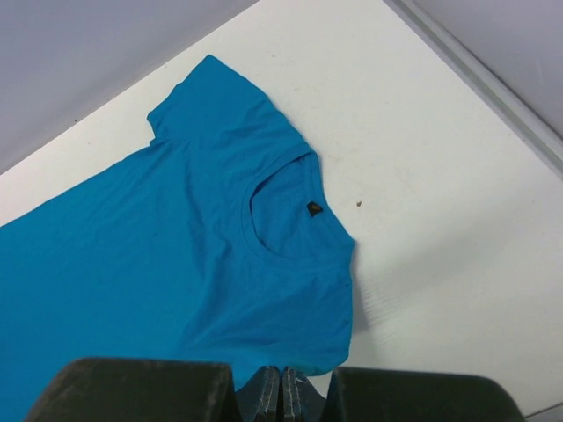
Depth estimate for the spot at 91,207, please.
About 0.538m.

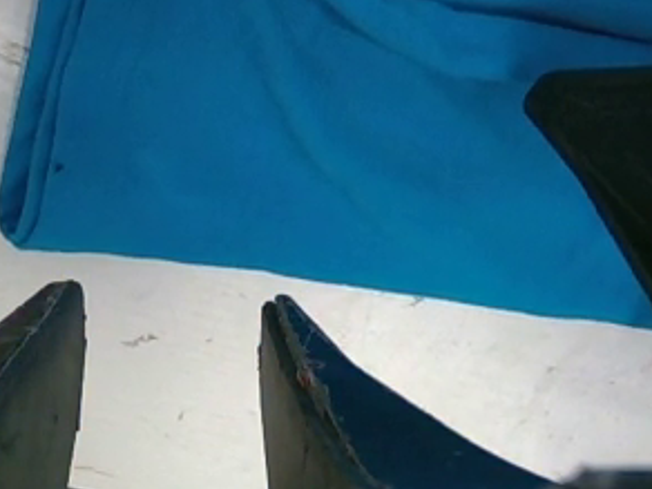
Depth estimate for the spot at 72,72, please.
About 0.217m.

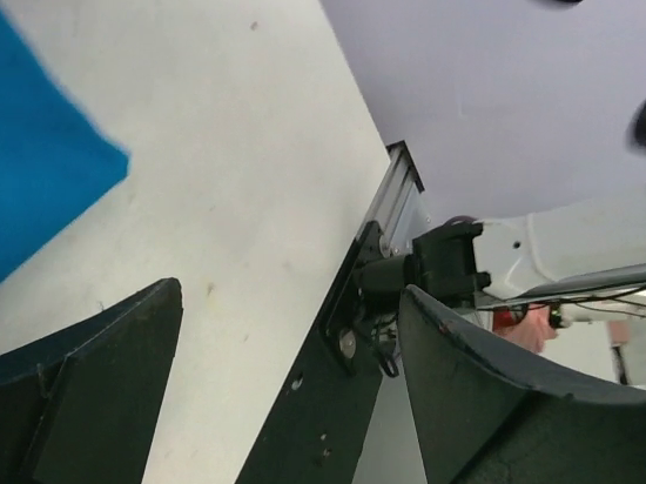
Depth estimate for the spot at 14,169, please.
About 0.219m.

